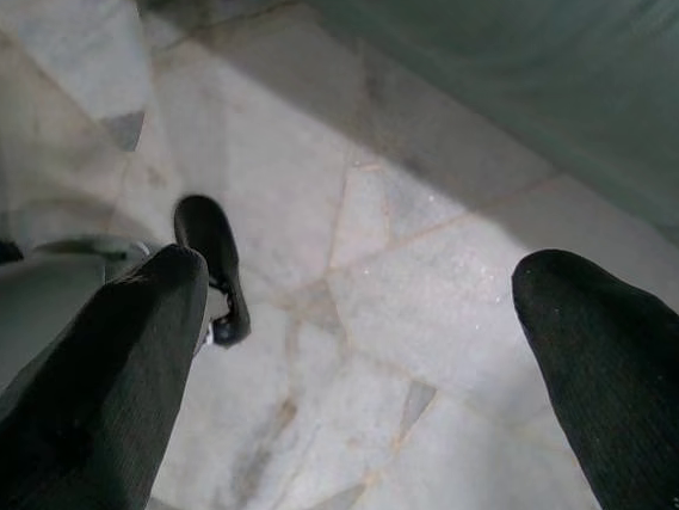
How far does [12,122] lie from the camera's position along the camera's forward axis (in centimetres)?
58.8

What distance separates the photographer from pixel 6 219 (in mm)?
601

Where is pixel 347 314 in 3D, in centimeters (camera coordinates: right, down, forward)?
(1.1, 8.0, 65.9)

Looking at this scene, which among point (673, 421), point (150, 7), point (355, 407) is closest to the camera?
point (673, 421)

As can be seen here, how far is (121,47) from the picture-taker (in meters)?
0.587

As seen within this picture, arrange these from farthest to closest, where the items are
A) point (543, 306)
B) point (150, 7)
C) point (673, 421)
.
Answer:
point (150, 7) → point (543, 306) → point (673, 421)

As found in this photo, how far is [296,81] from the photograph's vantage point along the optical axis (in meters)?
0.608

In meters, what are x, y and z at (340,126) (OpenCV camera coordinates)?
(0.001, -0.167, 0.620)

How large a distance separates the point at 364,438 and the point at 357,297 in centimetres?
20.4

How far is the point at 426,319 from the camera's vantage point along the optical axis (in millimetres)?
671

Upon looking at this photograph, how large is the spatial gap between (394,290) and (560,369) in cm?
57.5

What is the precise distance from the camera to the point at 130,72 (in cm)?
59.2

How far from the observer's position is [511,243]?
66.7 centimetres

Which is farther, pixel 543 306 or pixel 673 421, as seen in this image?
pixel 543 306

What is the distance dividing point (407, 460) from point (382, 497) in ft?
0.217

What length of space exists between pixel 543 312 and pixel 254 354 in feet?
1.955

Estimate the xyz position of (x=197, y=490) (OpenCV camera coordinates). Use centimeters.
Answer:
(-19.8, 32.8, 67.5)

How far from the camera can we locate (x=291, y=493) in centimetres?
68.9

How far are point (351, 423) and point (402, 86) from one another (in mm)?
461

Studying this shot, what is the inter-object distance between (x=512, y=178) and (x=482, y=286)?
5.93 inches

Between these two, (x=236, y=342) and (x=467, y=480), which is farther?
(x=467, y=480)

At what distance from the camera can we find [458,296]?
0.671m

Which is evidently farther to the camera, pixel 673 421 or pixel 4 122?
pixel 4 122
